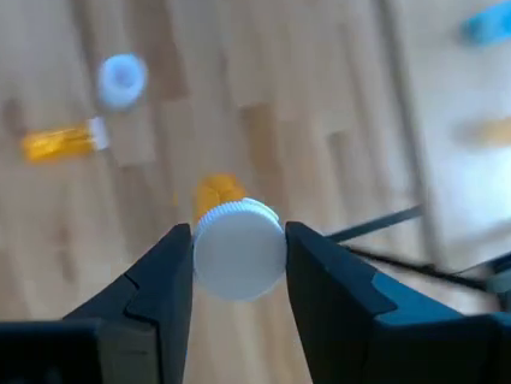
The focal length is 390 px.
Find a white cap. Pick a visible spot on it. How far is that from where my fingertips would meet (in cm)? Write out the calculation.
Where the fingertips would meet: pixel (243, 238), depth ≈ 10.9 cm
White cap: pixel (241, 250), depth ≈ 10.2 cm
Forward = object depth - fingertip depth = 10.2 - 10.9 = -0.7 cm
Right of the fingertips ≈ -0.1 cm
Down from the fingertips ≈ 0.2 cm
Straight-line distance = sqrt(forward^2 + right^2 + down^2) = sqrt((-0.7)^2 + (-0.1)^2 + 0.2^2) = 0.7 cm
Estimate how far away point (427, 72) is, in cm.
44.5
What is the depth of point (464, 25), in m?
0.462
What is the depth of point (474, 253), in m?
0.464
